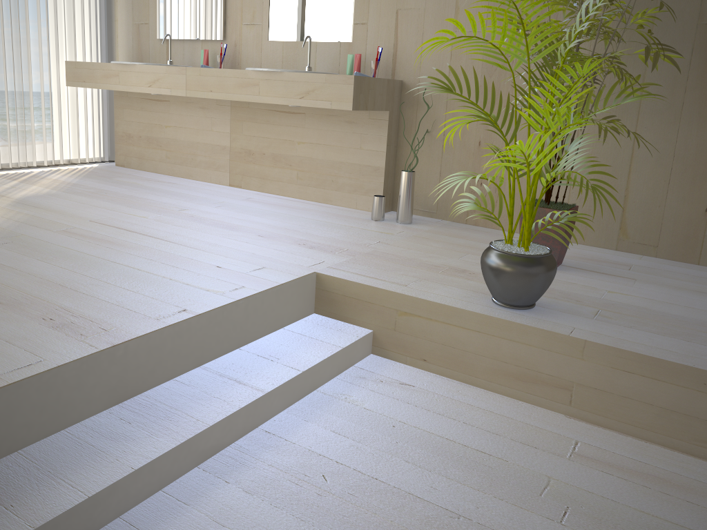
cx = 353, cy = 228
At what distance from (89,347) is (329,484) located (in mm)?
716

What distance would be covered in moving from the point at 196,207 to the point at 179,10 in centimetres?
173

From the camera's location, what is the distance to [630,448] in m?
1.78

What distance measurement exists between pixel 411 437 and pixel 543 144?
1010 millimetres

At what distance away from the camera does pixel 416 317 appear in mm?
2178

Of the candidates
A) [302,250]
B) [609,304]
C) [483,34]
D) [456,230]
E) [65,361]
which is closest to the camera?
[65,361]

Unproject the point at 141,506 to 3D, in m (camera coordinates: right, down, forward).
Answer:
(-0.49, 0.64, 1.41)

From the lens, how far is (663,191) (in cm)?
292

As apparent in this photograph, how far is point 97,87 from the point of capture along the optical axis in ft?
13.7

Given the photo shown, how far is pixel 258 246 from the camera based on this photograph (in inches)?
106

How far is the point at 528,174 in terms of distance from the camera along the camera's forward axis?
1946 mm

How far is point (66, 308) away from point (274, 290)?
0.67 m

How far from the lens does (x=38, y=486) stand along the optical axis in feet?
4.30

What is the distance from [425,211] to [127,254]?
1.77 metres

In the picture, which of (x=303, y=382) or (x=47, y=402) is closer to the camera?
(x=47, y=402)

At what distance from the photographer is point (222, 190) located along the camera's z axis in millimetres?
4056

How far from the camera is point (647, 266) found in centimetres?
281

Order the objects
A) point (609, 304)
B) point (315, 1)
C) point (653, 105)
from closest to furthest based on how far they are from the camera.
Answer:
1. point (609, 304)
2. point (653, 105)
3. point (315, 1)

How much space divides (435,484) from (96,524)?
0.80m

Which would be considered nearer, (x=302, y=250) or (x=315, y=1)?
(x=302, y=250)

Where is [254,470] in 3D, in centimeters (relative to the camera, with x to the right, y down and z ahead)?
(-25, 62, 157)

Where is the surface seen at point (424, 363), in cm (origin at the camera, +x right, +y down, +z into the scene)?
(26, 48, 219)

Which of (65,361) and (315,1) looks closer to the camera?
(65,361)
